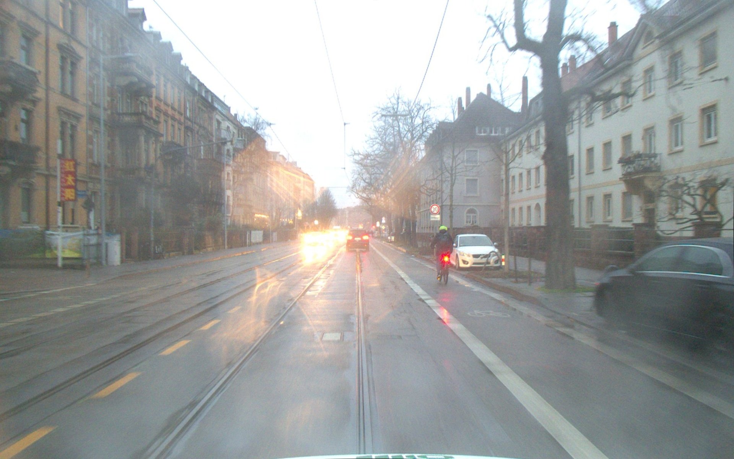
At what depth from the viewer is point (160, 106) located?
2087 inches

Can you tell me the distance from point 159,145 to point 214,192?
17.1ft

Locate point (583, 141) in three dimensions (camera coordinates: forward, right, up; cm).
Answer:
(4121, 1405, 538)

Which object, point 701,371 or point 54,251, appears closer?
point 701,371

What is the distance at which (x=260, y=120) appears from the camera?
6723 centimetres

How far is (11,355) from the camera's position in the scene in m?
8.09

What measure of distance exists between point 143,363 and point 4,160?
2560 centimetres

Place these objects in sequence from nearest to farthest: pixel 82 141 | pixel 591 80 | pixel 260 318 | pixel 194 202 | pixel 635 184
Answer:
pixel 260 318 < pixel 591 80 < pixel 635 184 < pixel 82 141 < pixel 194 202

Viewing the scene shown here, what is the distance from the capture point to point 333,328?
33.8ft

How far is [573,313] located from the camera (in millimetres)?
12074

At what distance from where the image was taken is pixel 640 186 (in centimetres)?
3272

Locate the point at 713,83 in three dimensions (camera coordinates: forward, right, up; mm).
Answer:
(26054, 14394, 5737)

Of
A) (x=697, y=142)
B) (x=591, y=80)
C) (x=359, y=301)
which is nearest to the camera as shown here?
(x=359, y=301)

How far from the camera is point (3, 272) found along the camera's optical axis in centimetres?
2479

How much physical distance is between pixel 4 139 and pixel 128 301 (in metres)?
18.2

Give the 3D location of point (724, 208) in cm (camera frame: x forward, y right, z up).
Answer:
(2534, 1443, 66)

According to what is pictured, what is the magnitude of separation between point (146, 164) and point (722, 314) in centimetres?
4868

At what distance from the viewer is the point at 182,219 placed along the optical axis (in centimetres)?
5813

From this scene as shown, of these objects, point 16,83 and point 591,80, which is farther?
point 16,83

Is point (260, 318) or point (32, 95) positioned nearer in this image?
point (260, 318)

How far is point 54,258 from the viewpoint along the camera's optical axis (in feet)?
93.8

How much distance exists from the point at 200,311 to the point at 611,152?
30.9 metres

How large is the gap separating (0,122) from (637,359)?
29.5 m
